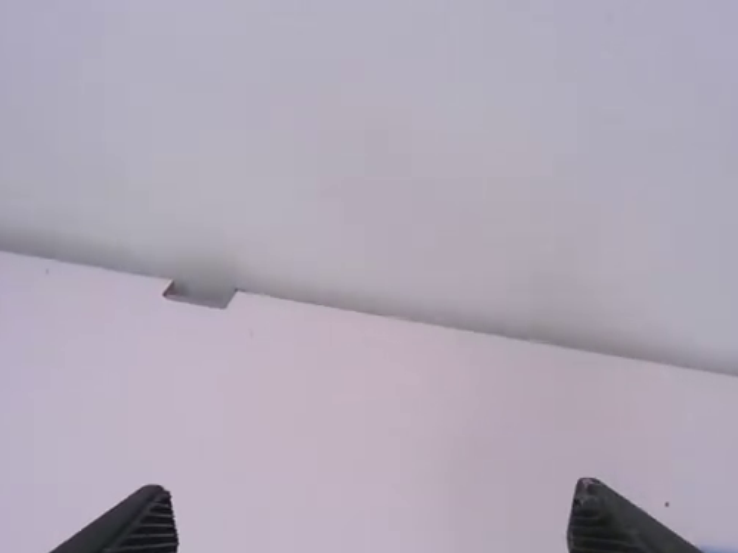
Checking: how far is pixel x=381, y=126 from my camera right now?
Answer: I'd estimate 48.6 cm.
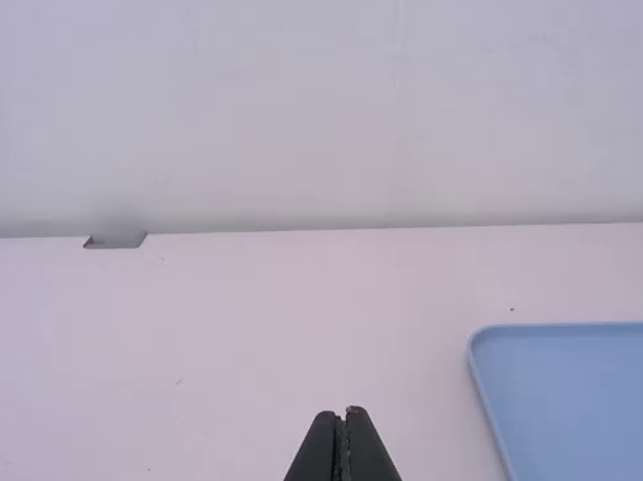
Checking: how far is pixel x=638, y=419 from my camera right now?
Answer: I'd estimate 32.0 cm.
